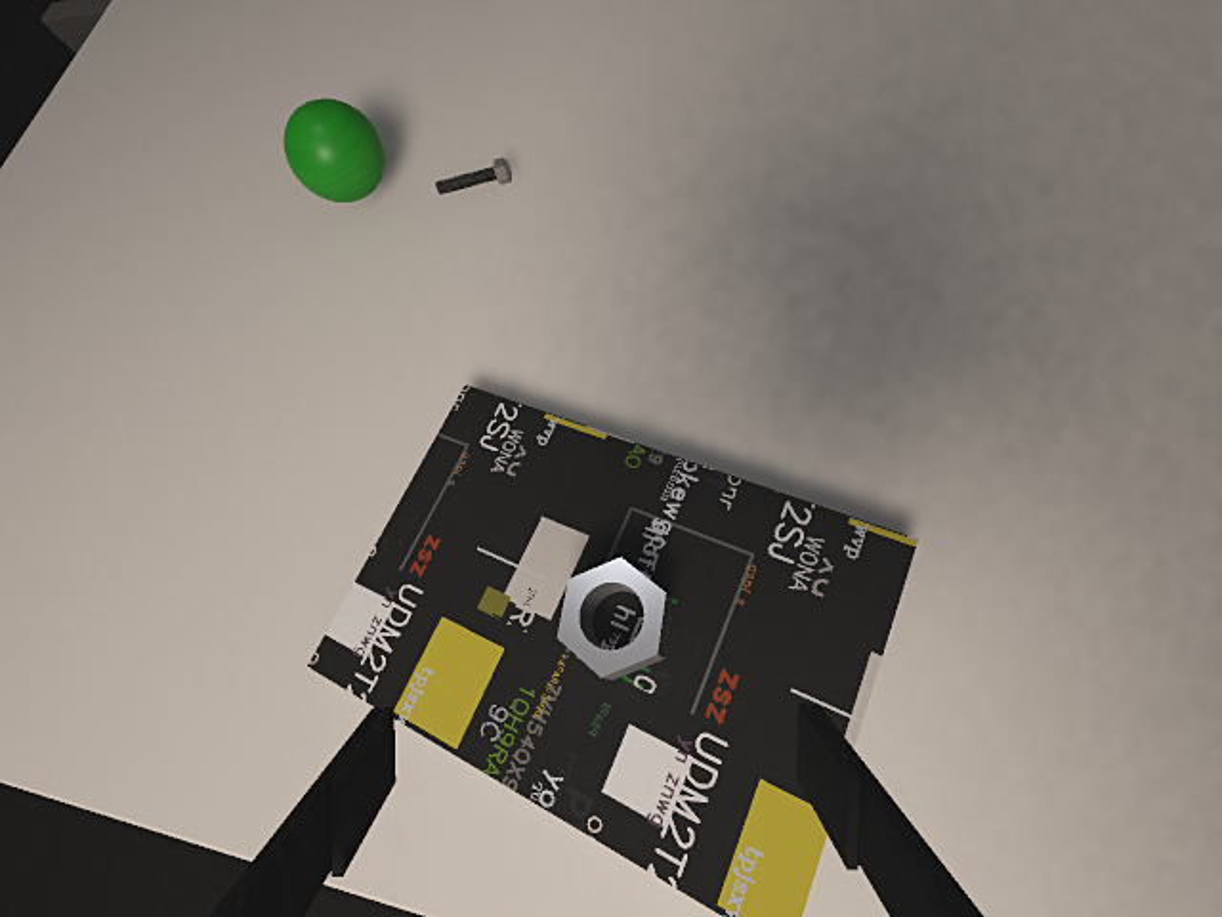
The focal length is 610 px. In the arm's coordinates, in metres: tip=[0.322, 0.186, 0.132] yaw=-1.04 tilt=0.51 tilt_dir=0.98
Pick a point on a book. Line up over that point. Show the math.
Book: at (657, 728)
Spot straight below the gripper: (656, 729)
Error right in the picture ~ 0.001 m
Error up in the picture ~ 0.001 m
Picture right, in the arm's axes = (cos(yaw), sin(yaw)) = (cos(-1.04), sin(-1.04)) = (0.506, -0.862)
Picture up, in the arm's axes = (-sin(yaw), cos(yaw)) = (0.862, 0.506)
Move = error right * picture right + error up * picture up = 0.001 * (0.506, -0.862) + 0.001 * (0.862, 0.506) = (0.001, 0.000) m
New position = tip + move = (0.322, 0.186) + (0.001, 0.000) = (0.323, 0.186) m
Distance to move = sqrt(0.001**2 + 0.000**2) = 0.001 m
Lined up before the move (within 0.02 m)? 0.001 < 0.02, so yes
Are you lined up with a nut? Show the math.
Nut: at (587, 604)
Spot straight below the gripper: (656, 729)
Error right in the picture ~ -0.024 m
Error up in the picture ~ 0.046 m
Picture right, in the arm's axes = (cos(yaw), sin(yaw)) = (cos(-1.04), sin(-1.04)) = (0.506, -0.862)
Picture up, in the arm's axes = (-sin(yaw), cos(yaw)) = (0.862, 0.506)
Move = error right * picture right + error up * picture up = -0.024 * (0.506, -0.862) + 0.046 * (0.862, 0.506) = (0.028, 0.044) m
New position = tip + move = (0.322, 0.186) + (0.028, 0.044) = (0.350, 0.230) m
Distance to move = sqrt(0.028**2 + 0.044**2) = 0.052 m
Lined up (within 0.02 m)? 0.052 >= 0.02, so no
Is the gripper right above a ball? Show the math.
Ball: at (335, 149)
Spot straight below the gripper: (656, 729)
Error right in the picture ~ -0.171 m
Error up in the picture ~ 0.303 m
Picture right, in the arm's axes = (cos(yaw), sin(yaw)) = (cos(-1.04), sin(-1.04)) = (0.506, -0.862)
Picture up, in the arm's axes = (-sin(yaw), cos(yaw)) = (0.862, 0.506)
Move = error right * picture right + error up * picture up = -0.171 * (0.506, -0.862) + 0.303 * (0.862, 0.506) = (0.175, 0.301) m
New position = tip + move = (0.322, 0.186) + (0.175, 0.301) = (0.497, 0.487) m
Distance to move = sqrt(0.175**2 + 0.301**2) = 0.348 m
Lined up (within 0.02 m)? 0.348 >= 0.02, so no
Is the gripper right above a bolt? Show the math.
Bolt: at (478, 178)
Spot straight below the gripper: (656, 729)
Error right in the picture ~ -0.100 m
Error up in the picture ~ 0.303 m
Picture right, in the arm's axes = (cos(yaw), sin(yaw)) = (cos(-1.04), sin(-1.04)) = (0.506, -0.862)
Picture up, in the arm's axes = (-sin(yaw), cos(yaw)) = (0.862, 0.506)
Move = error right * picture right + error up * picture up = -0.100 * (0.506, -0.862) + 0.303 * (0.862, 0.506) = (0.211, 0.240) m
New position = tip + move = (0.322, 0.186) + (0.211, 0.240) = (0.533, 0.426) m
Distance to move = sqrt(0.211**2 + 0.240**2) = 0.320 m
Lined up (within 0.02 m)? 0.320 >= 0.02, so no
